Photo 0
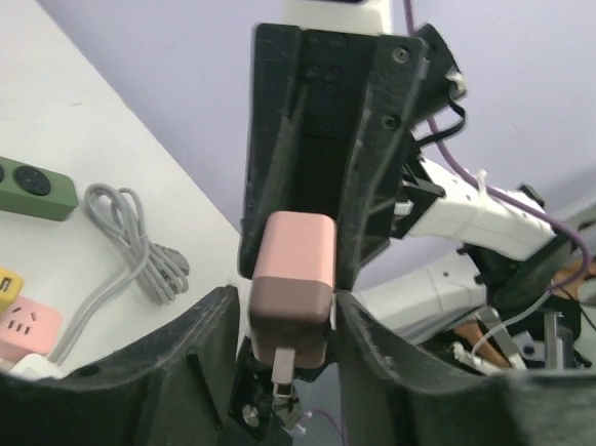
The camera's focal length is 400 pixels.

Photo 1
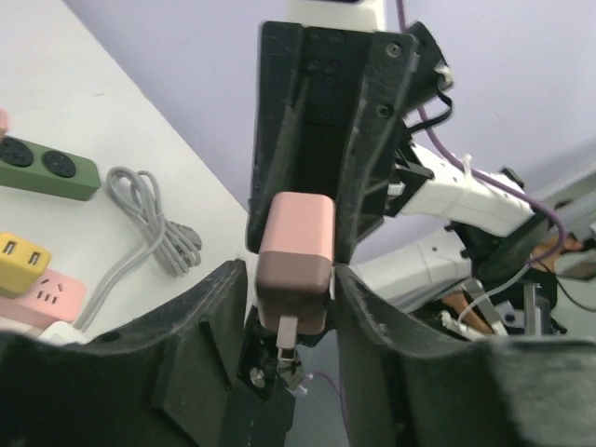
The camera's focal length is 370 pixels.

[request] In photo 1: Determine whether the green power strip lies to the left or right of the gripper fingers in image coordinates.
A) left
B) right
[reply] A
